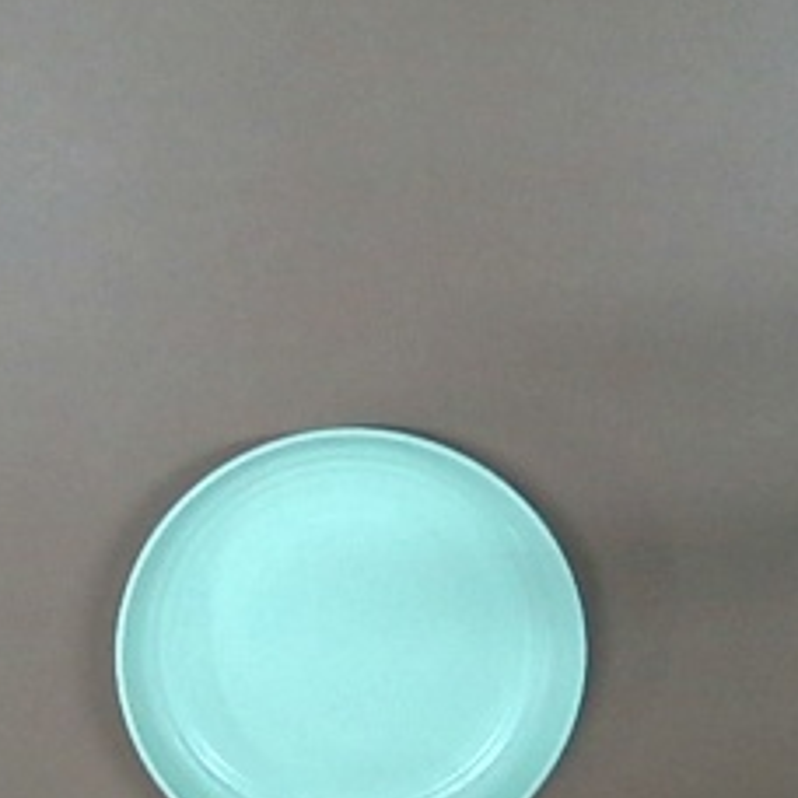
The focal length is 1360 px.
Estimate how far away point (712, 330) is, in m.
0.581
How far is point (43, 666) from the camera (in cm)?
60.5
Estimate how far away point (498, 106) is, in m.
0.564
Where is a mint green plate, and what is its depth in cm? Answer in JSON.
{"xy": [355, 614], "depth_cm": 59.9}
